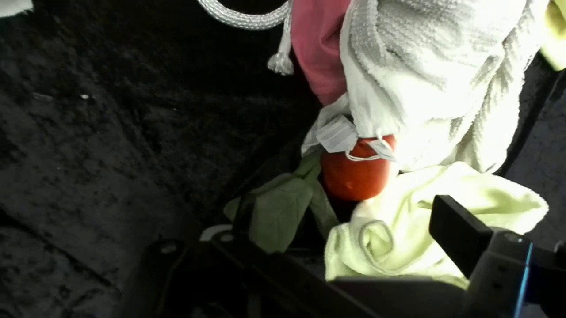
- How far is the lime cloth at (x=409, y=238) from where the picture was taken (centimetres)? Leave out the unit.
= 30.6
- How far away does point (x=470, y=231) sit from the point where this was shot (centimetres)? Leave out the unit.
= 12.7
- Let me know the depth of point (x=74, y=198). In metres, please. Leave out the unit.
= 0.274
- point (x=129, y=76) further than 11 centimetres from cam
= Yes.
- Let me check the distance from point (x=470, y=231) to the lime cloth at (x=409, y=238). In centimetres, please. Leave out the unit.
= 19.0
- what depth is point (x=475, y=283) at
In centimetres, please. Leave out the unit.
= 8.6
